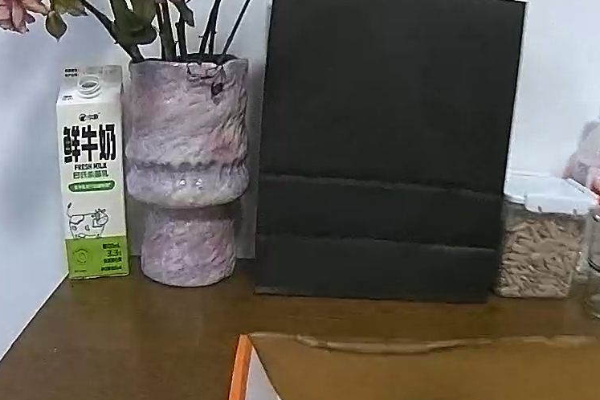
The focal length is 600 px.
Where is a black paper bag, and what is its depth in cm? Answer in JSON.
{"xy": [383, 145], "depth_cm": 59.4}
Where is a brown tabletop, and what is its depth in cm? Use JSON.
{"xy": [126, 338], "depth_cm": 52.3}
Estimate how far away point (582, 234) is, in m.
0.652
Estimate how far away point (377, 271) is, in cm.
64.0
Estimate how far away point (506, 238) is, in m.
0.649
